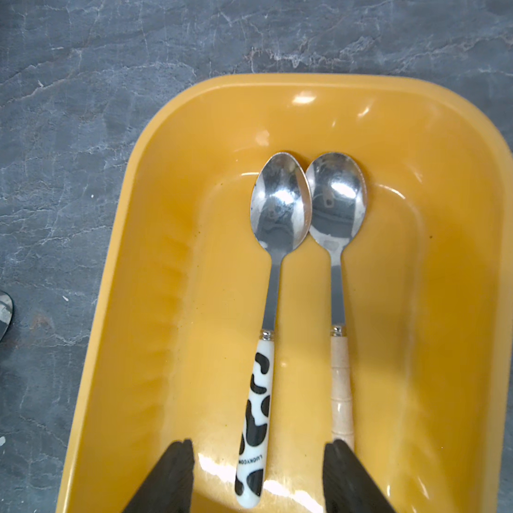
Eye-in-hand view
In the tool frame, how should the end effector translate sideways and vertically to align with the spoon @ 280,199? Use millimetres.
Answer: right 11 millimetres, up 47 millimetres
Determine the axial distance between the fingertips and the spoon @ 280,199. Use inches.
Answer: roughly 4.4 inches
